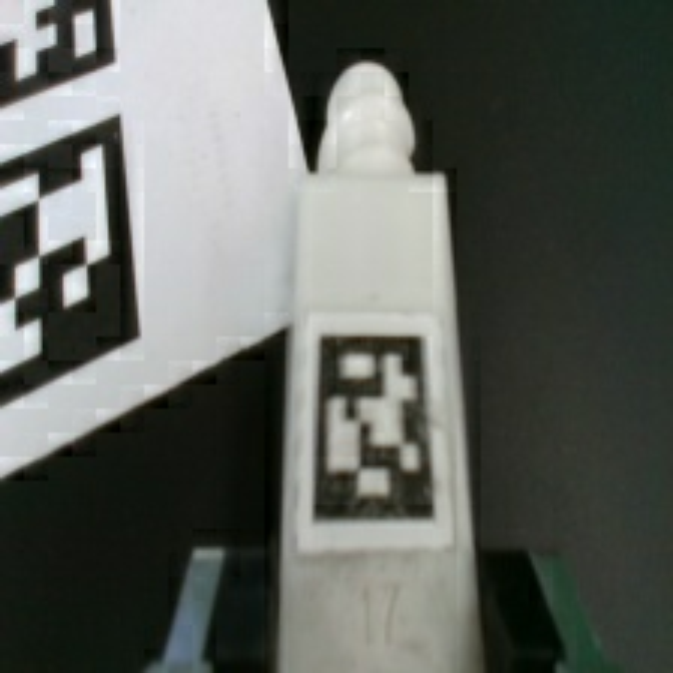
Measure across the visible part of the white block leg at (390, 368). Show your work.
Actual size ≈ 3.1 cm
Edges: (286, 368), (461, 368)
Apparent size = 461 - 286 = 175 px
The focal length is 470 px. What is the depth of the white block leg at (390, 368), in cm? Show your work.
Depth = focal length × actual size / apparent size = 470 × 3.1 / 175 = 8.3 cm
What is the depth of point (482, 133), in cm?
14.0
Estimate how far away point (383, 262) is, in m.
0.081
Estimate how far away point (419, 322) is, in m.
0.080
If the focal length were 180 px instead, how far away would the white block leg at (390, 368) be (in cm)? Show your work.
Depth = focal length × actual size / apparent size = 180 × 3.1 / 175 = 3.2 cm
